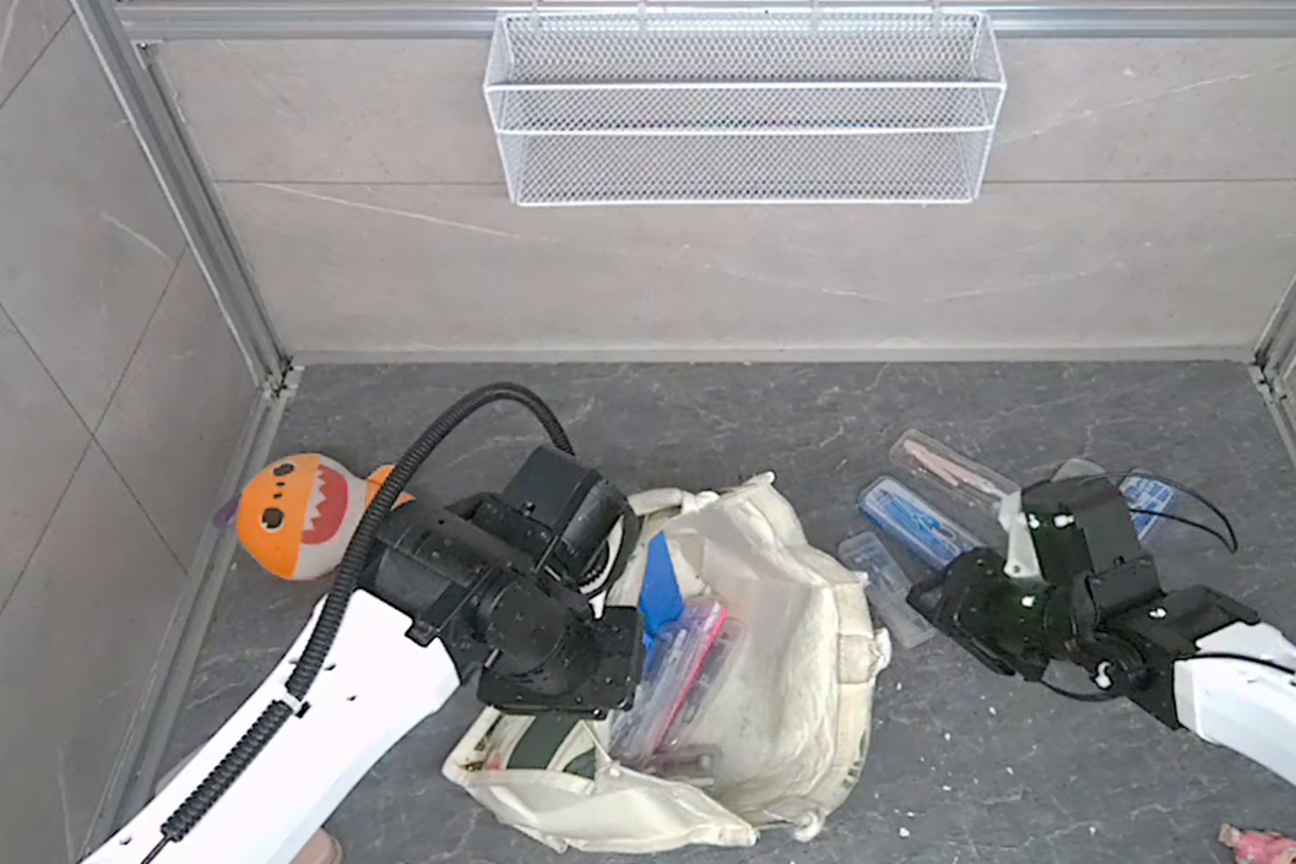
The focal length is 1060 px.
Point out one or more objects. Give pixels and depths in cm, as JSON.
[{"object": "white wire mesh basket", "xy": [713, 133], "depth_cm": 100.7}, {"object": "small pink toy figure", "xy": [1270, 854], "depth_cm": 84.2}]
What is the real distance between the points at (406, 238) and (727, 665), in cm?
59.4
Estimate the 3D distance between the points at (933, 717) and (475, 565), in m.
0.574
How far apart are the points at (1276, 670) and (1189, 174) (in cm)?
68.1
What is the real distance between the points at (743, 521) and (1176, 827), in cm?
45.3
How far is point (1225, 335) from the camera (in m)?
1.265
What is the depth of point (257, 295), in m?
1.191
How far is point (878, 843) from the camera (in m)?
0.880
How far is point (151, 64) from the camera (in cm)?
97.2
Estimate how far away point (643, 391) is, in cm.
120.3
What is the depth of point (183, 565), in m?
1.091
